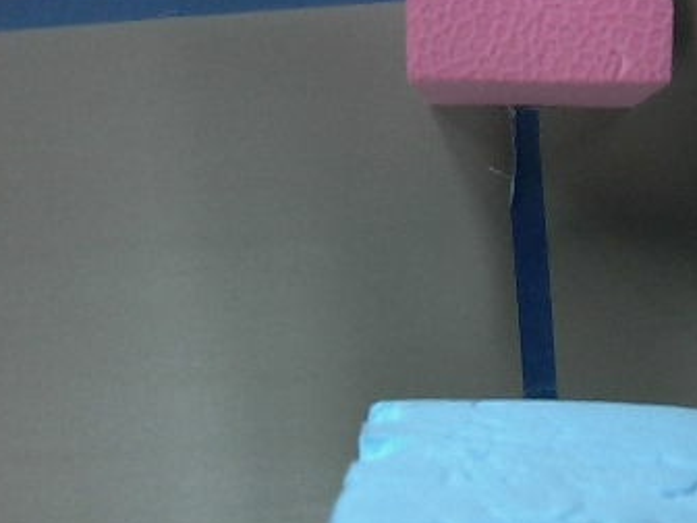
<question>For this image, determine the depth of point (301,225).</question>
<answer>28.5 cm</answer>
<question>i need the depth for point (322,324)</question>
<answer>28.6 cm</answer>
<question>Could you tell me how far apart point (94,461) and point (301,225) really are?</question>
<answer>9.5 cm</answer>
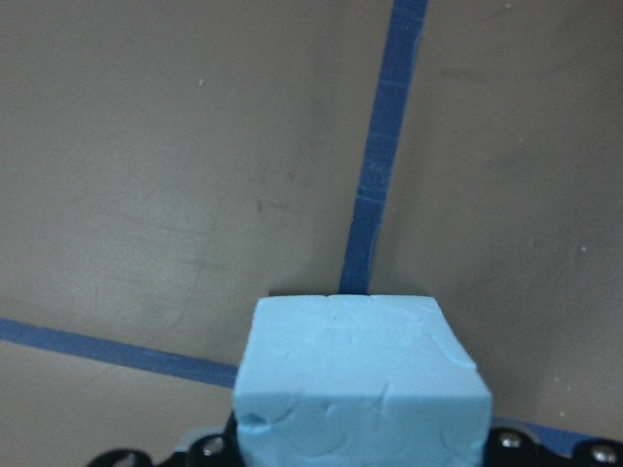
<question>For this image, determine the depth of point (386,286).</question>
<answer>15.8 cm</answer>
<question>i need the depth for point (180,176)</question>
<answer>15.5 cm</answer>
<question>Could you tell me how far apart point (180,176) and point (237,331) really are?</question>
<answer>6.0 cm</answer>
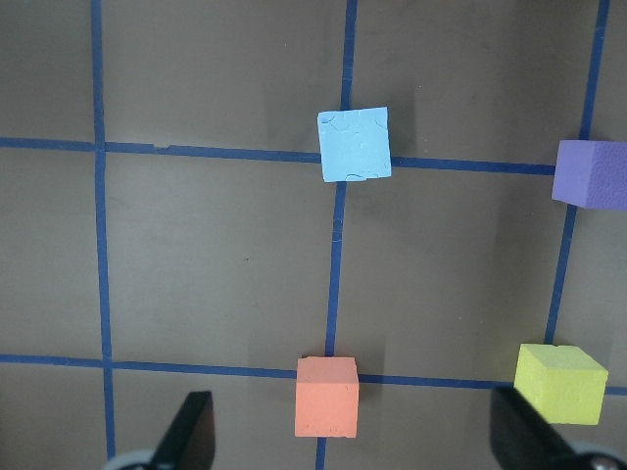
<question>For this image, determine the depth of point (558,100).</question>
<answer>44.3 cm</answer>
<question>i need the depth for point (381,228)</question>
<answer>47.2 cm</answer>
<question>Could you tell me how far apart point (558,100) and point (511,372) really are?</question>
<answer>29.0 cm</answer>
